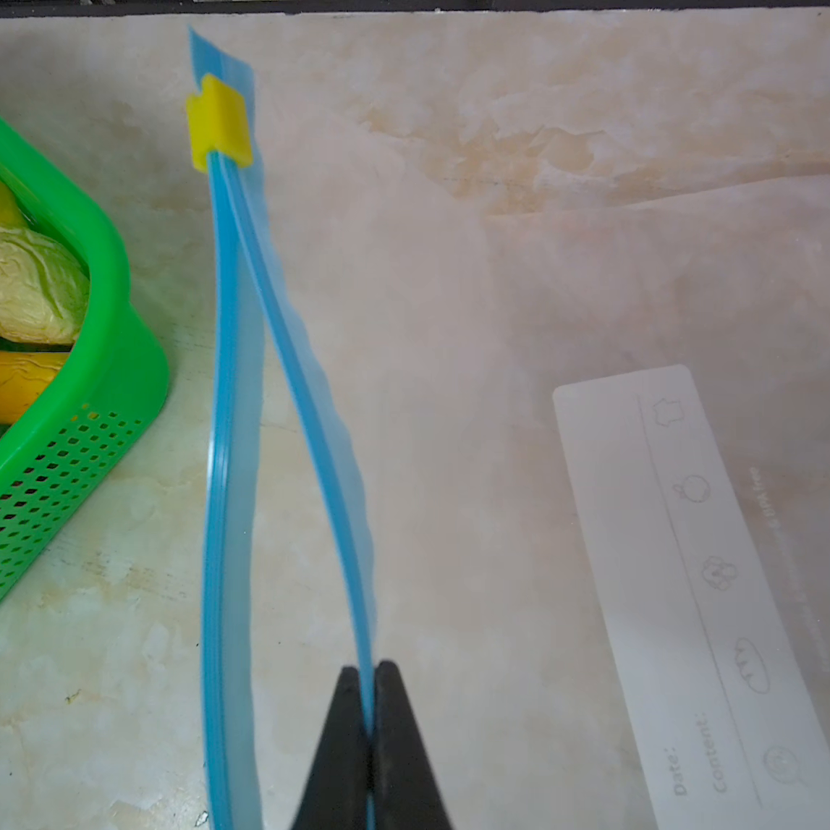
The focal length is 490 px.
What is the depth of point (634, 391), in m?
0.237
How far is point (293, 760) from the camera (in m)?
0.225
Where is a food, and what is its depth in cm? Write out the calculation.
Position in the image: (19, 278)
Opposite edges: (5, 337), (33, 232)
Apparent size = √((33 − 5)² + (337 − 232)²) = 109 px
Physical size ≈ 5.9 cm
Depth = focal length × physical size ÷ apparent size = 490 × 5.9 ÷ 109 = 26.5 cm
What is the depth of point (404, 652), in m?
0.227
